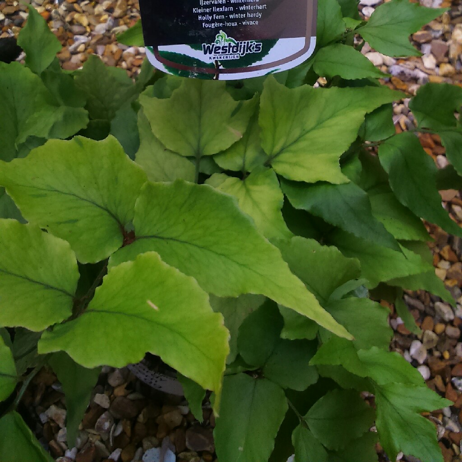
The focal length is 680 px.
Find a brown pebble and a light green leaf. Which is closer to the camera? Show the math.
Brown pebble: pixel (123, 408), depth ≈ 45.2 cm
Light green leaf: pixel (216, 247), depth ≈ 27.1 cm
Depths: 27.1 < 45.2
Closer to the camera: light green leaf
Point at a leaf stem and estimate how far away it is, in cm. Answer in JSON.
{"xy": [297, 413], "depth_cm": 32.0}
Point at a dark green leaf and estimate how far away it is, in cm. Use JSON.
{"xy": [74, 389], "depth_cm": 32.3}
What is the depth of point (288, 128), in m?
0.35
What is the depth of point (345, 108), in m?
0.34
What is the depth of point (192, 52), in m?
0.33
